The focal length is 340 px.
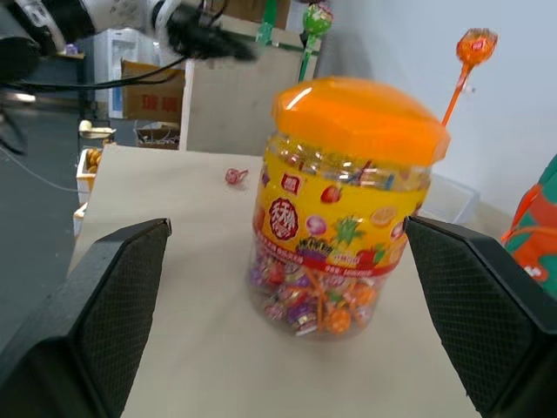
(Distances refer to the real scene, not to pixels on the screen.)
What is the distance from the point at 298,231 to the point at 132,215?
0.25 metres

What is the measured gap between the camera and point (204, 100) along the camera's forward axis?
1.11 meters

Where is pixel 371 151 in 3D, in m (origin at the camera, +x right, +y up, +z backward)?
(0.066, 0.037, -0.228)

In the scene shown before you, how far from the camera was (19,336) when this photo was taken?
2.17 inches

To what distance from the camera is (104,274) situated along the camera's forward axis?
0.07 metres

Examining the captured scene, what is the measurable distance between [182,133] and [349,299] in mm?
1050

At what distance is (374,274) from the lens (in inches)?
10.92

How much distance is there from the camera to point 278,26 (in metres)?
1.07

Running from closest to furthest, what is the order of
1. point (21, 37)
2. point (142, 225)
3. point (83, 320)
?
point (83, 320), point (142, 225), point (21, 37)

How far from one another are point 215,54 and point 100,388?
38.1cm

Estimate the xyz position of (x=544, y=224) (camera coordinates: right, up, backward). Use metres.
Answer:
(0.382, -0.025, -0.473)

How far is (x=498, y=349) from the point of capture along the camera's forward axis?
0.06m

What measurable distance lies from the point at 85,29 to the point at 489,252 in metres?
0.41

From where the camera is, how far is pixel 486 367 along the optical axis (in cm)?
6.6

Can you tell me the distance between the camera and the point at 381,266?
0.28 m

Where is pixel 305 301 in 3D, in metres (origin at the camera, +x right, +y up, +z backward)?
(0.027, -0.080, -0.290)

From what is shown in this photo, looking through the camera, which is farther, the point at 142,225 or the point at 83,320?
the point at 142,225

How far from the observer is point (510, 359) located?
2.37 inches

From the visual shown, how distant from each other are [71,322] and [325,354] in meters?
0.27

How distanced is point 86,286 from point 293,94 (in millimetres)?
224

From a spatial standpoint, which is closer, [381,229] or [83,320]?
[83,320]

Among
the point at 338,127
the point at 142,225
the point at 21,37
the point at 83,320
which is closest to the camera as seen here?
the point at 83,320
